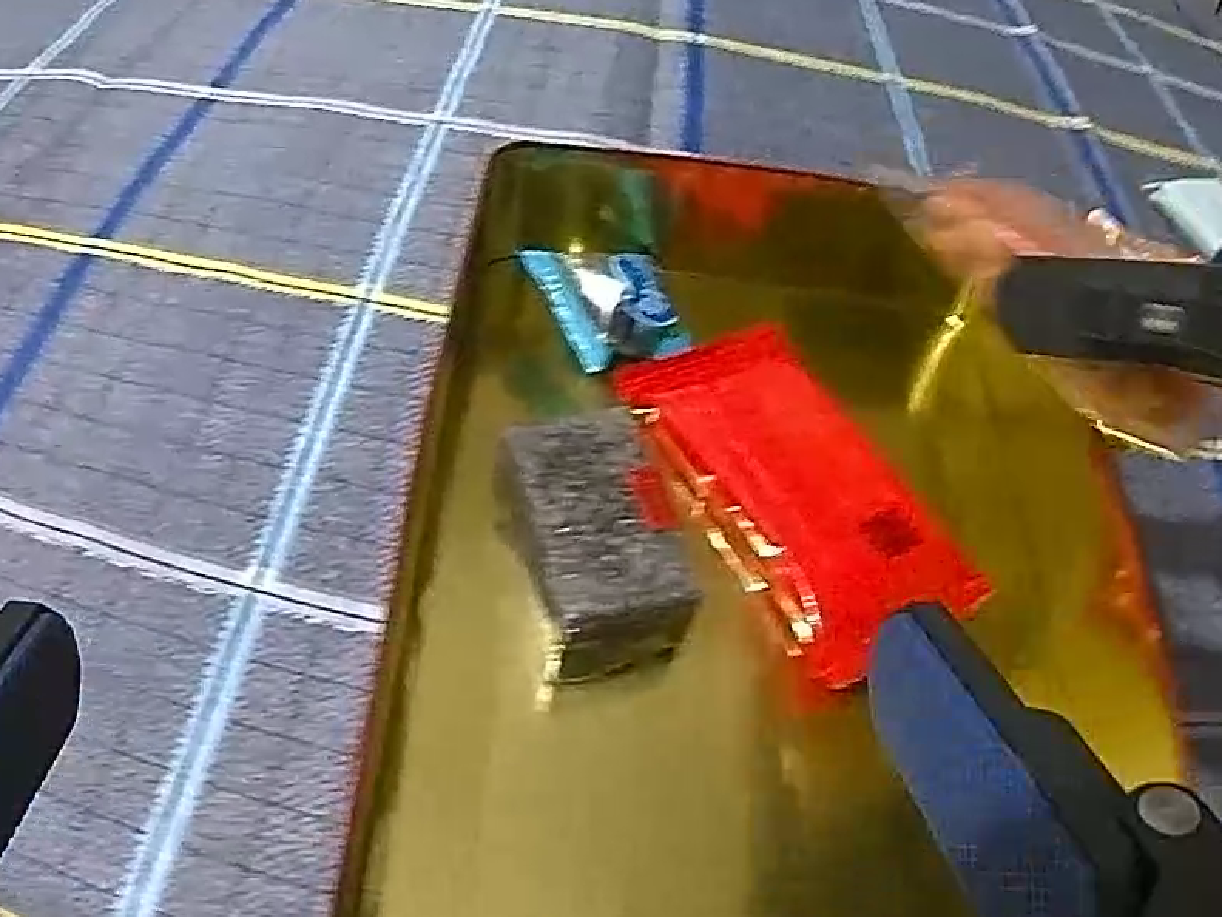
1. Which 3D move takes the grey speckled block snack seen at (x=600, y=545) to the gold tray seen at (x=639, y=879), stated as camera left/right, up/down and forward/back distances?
right by 0.7 cm / down by 7.2 cm / back by 3.1 cm
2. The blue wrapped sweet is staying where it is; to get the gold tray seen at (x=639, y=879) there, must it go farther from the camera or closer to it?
farther
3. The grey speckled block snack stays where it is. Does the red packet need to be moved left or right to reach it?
left
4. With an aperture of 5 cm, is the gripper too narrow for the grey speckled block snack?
nope
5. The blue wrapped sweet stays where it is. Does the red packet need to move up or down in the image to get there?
up
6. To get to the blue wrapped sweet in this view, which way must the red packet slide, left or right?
left
